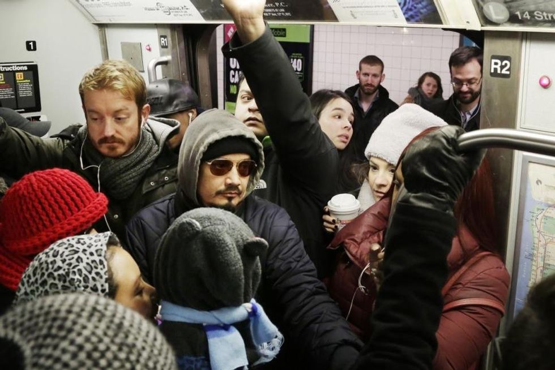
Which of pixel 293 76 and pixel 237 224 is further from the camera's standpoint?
pixel 293 76

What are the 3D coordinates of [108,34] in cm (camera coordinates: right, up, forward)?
(-142, 127, 450)

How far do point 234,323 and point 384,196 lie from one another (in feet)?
3.08

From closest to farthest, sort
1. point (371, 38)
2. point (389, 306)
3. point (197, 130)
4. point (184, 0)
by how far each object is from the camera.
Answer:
point (389, 306)
point (197, 130)
point (184, 0)
point (371, 38)

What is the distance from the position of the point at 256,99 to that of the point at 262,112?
0.05m

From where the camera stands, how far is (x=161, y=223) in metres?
1.79

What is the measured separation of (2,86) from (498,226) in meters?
3.37

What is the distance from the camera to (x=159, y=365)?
2.26ft

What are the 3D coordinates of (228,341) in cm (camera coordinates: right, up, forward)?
(-10, -32, 109)

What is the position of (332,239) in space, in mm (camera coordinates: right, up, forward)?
(222, -222, 2170)

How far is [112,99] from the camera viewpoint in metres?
2.12

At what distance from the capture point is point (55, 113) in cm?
461

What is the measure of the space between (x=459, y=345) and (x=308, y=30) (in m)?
4.71

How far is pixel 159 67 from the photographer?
158 inches

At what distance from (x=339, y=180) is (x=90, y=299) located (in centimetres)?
216

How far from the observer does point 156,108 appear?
123 inches

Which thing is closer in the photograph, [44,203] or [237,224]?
[237,224]

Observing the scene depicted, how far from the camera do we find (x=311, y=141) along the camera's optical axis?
1.80m

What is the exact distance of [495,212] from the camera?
2250 mm

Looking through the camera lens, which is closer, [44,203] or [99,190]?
[44,203]

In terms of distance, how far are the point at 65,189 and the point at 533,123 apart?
5.57 feet

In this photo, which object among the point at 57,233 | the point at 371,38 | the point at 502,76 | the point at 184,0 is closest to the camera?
the point at 57,233

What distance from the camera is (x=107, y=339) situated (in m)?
0.65
